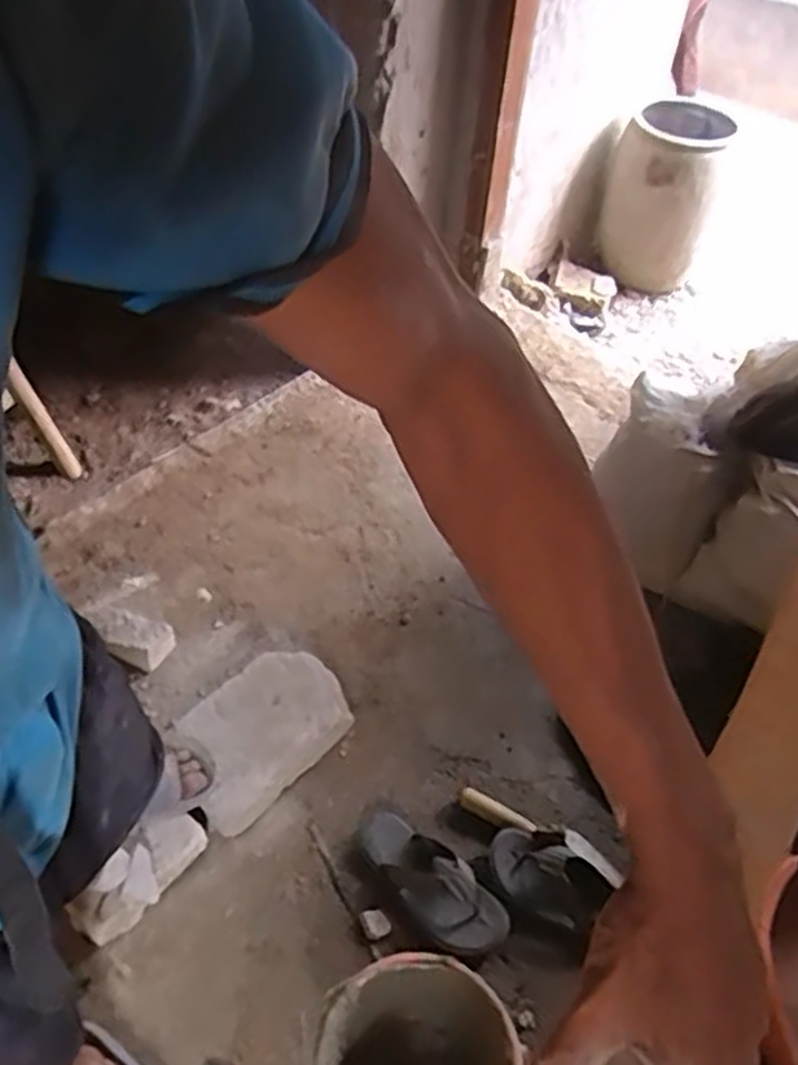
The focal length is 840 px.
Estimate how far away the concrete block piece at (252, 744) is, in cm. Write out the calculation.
Opposite edges: (198, 803), (338, 680)
Real span ~ 31.9 cm
Span in the image = sqrt((338 - 198)**2 + (803 - 680)**2) = 186 px
Distance from the camera = focal length * real span / span in the image = 840 * 31.9 / 186 = 144.1 cm
